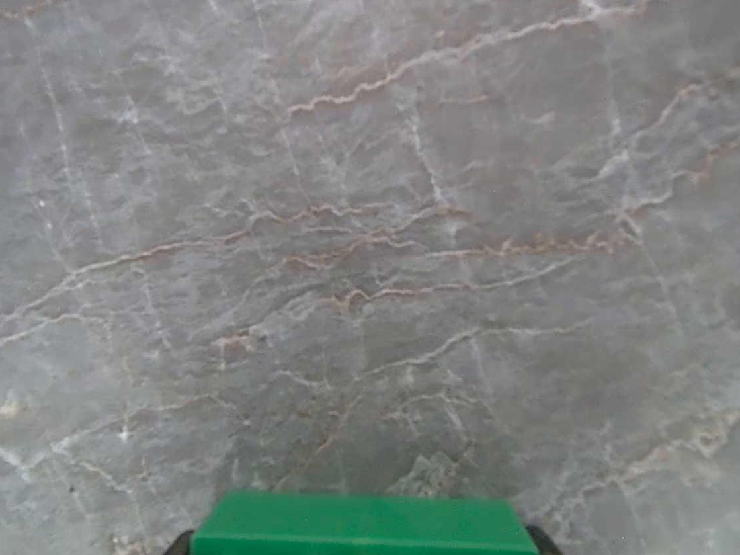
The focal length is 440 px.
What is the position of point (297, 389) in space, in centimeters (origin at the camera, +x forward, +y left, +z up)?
(10.0, 1.7, -2.4)

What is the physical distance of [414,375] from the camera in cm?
9.9

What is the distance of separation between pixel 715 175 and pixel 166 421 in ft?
0.434

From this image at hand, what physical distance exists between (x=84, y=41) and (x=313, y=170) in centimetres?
6.1

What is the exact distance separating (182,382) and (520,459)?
78 mm

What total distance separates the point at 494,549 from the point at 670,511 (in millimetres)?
49

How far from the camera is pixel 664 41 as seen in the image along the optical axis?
0.101 metres

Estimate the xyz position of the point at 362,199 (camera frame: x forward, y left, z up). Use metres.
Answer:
(0.101, 0.002, 0.016)

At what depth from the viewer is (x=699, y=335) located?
98 mm

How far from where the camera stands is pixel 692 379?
9.7 cm

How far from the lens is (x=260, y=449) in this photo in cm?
9.9

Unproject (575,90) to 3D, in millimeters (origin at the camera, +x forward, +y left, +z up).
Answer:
(101, -45, 38)

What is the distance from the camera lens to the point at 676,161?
9.9cm

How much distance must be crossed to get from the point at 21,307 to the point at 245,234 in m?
0.056

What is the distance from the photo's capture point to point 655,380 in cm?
9.7

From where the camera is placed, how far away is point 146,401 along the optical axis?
0.331ft

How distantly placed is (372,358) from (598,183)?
62 mm

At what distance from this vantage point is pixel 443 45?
0.102 meters
